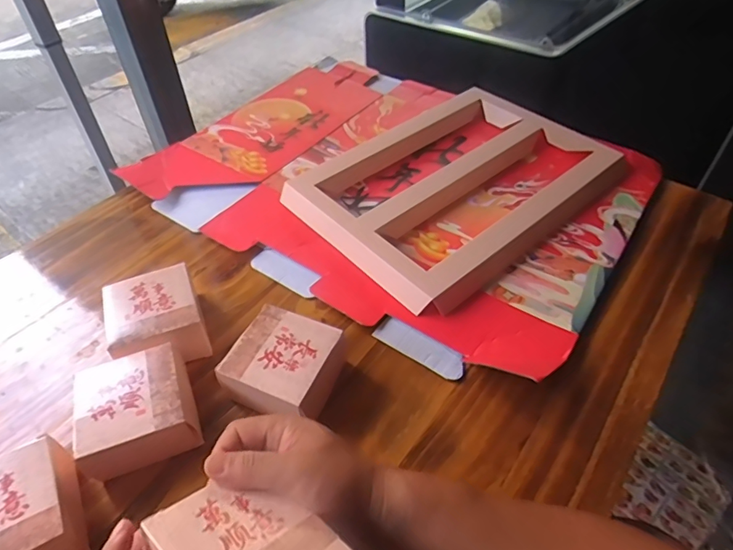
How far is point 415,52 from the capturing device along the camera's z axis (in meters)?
1.599

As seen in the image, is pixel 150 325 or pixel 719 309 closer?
pixel 150 325

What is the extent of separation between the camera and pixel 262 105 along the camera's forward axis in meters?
0.822

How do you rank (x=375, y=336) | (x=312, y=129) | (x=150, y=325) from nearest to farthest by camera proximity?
(x=150, y=325) → (x=375, y=336) → (x=312, y=129)

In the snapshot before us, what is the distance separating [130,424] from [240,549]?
169 millimetres

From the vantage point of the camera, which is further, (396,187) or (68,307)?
(396,187)

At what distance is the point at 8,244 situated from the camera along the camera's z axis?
1.786 meters

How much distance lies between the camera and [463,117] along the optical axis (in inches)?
31.80

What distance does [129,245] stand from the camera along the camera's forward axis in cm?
61.4

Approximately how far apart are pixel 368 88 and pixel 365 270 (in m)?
0.459

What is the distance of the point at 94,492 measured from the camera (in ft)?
1.327

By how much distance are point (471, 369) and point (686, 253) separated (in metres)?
0.327

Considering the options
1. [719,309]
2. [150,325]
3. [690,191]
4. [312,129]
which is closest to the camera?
[150,325]

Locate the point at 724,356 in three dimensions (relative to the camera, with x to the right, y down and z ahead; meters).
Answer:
(1.118, 0.255, 1.528)

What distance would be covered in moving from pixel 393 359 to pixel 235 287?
20.5cm

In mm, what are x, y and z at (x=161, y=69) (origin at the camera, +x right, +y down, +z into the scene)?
(-441, -442, 1031)

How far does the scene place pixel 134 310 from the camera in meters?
0.471

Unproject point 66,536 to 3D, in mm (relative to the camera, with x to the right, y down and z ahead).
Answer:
(-215, 187, 343)

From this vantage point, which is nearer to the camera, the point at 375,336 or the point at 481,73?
the point at 375,336

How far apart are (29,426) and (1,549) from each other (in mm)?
143

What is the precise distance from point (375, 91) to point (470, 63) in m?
0.755

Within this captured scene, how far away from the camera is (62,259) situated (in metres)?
0.599

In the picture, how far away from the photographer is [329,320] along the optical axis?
0.528m
